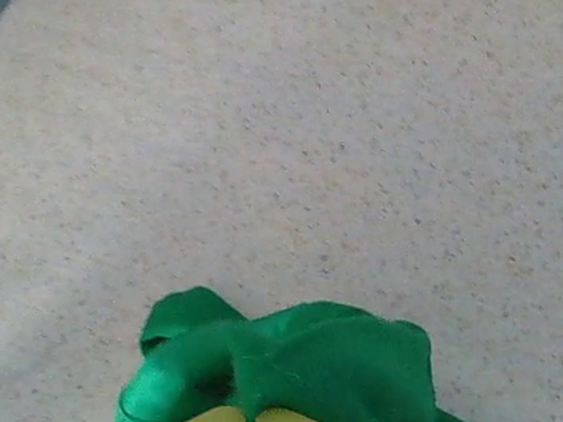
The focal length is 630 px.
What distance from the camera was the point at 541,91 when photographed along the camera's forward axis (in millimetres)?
413

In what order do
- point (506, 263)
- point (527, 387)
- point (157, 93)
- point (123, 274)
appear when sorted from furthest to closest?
point (157, 93), point (123, 274), point (506, 263), point (527, 387)

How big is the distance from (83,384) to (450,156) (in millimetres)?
284

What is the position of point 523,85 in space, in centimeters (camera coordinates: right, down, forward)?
(15.9, -8.3, 42.0)

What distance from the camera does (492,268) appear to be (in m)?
0.368

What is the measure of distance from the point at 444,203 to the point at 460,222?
17 mm

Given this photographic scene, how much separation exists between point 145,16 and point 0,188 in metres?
0.204

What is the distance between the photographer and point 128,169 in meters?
0.488

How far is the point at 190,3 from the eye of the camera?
55.9 cm

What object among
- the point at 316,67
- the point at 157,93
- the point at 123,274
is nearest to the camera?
the point at 123,274

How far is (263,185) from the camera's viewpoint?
0.442 metres

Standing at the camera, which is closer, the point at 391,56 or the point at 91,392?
the point at 91,392

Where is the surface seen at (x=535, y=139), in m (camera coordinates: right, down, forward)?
(0.158, -0.045, 0.399)

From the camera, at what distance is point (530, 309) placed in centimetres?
35.1

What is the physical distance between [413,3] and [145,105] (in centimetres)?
22.8

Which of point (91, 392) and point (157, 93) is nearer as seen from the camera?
point (91, 392)

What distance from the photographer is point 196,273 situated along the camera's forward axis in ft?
1.393

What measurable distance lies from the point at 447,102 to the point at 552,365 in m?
0.185

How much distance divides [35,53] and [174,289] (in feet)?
1.039

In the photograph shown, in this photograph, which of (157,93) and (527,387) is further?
(157,93)

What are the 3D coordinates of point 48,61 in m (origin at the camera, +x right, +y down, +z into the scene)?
(-0.222, -0.143, 0.582)

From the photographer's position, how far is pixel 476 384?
341 mm

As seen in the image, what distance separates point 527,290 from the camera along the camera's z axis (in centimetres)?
35.7
